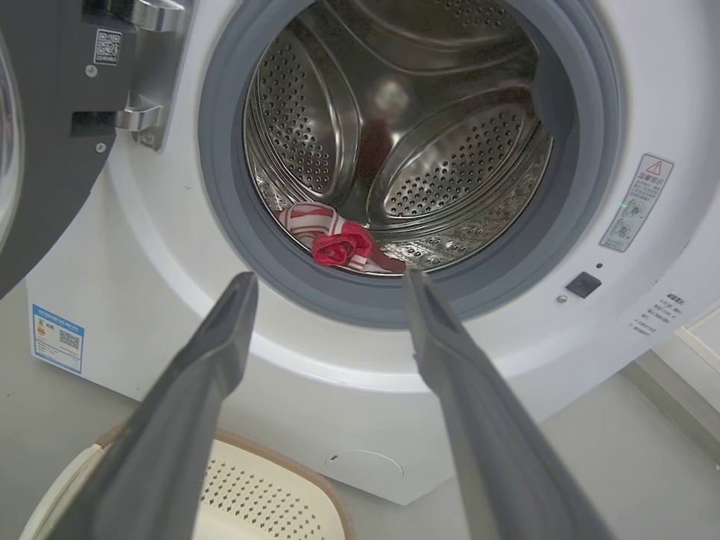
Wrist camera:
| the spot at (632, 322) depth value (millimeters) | 353 |
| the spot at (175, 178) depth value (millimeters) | 332 |
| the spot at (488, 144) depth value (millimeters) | 683 |
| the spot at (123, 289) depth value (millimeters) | 387 |
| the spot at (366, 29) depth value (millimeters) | 568 |
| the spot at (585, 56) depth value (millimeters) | 250 |
